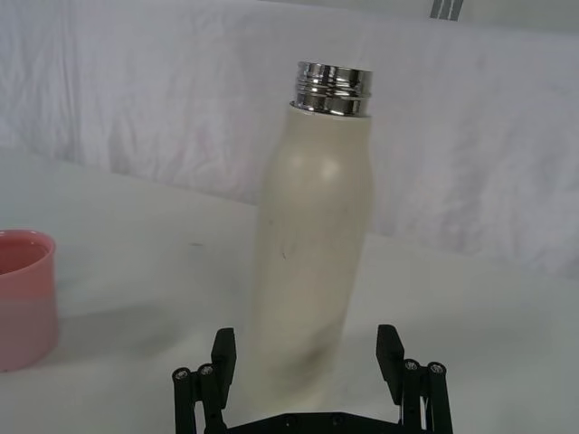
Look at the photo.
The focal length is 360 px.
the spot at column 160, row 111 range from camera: 65 cm.
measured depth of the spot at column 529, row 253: 56 cm.
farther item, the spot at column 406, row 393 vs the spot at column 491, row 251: The spot at column 491, row 251.
